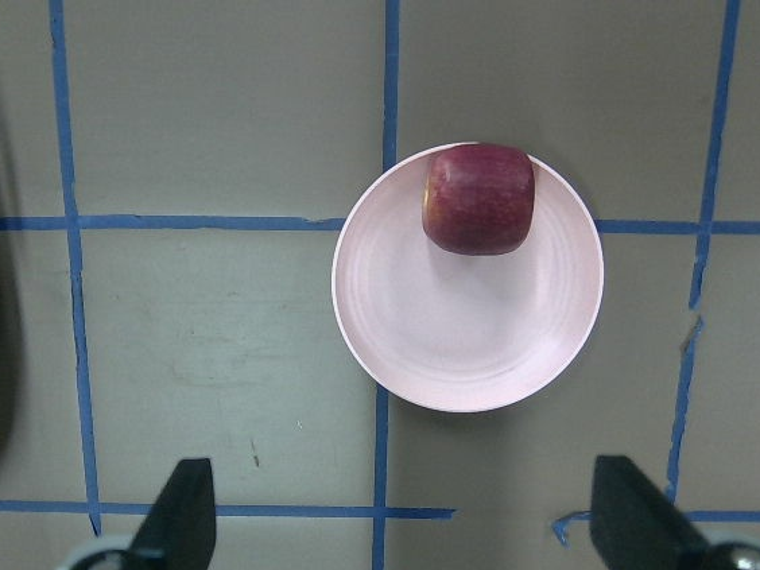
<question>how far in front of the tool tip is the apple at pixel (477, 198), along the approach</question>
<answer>approx. 25 centimetres</answer>
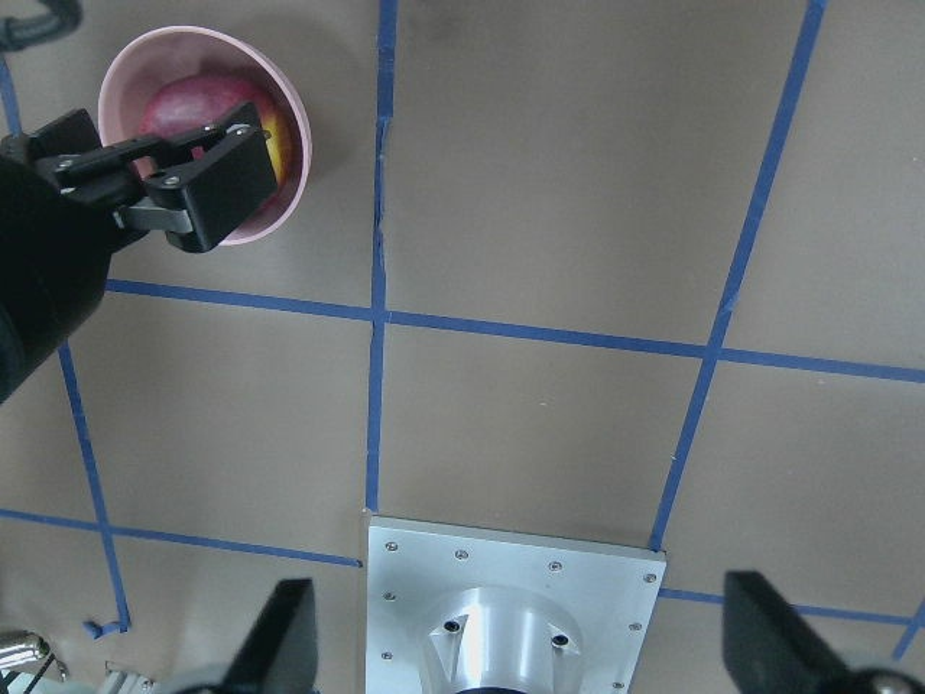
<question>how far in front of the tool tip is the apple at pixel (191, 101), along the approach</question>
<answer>approx. 22 centimetres</answer>
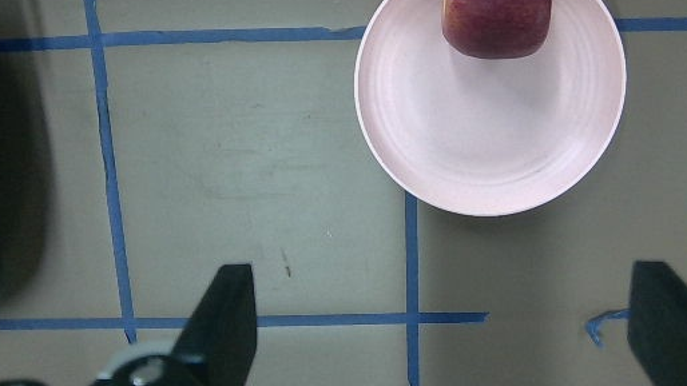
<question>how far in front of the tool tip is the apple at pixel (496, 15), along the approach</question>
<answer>approx. 25 centimetres</answer>
